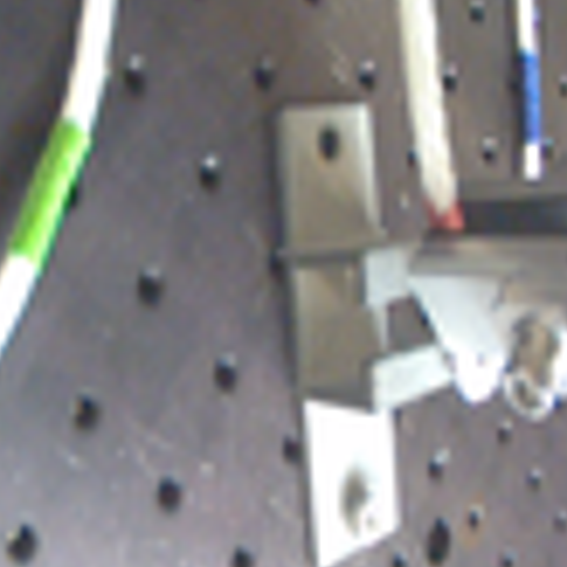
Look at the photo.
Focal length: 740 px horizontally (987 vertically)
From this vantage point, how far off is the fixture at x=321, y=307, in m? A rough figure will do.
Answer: about 0.19 metres
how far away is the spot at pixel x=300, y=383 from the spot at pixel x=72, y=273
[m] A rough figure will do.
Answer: about 0.06 metres
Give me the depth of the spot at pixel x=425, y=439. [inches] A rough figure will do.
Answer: about 9 inches
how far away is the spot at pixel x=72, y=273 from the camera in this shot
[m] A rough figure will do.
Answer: about 0.15 metres
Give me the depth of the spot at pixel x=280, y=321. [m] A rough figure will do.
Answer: about 0.19 metres
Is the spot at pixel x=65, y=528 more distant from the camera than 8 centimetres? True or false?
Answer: true
